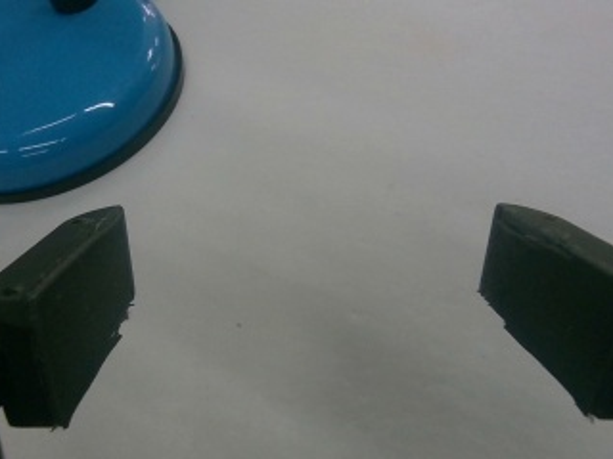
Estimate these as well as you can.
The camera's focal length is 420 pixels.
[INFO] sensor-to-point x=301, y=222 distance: 16.8 cm
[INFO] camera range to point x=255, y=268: 15.7 cm
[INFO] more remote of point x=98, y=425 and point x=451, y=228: point x=451, y=228
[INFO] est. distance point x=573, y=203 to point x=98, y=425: 19.5 cm
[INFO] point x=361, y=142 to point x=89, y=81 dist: 12.3 cm
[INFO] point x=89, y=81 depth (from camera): 17.5 cm
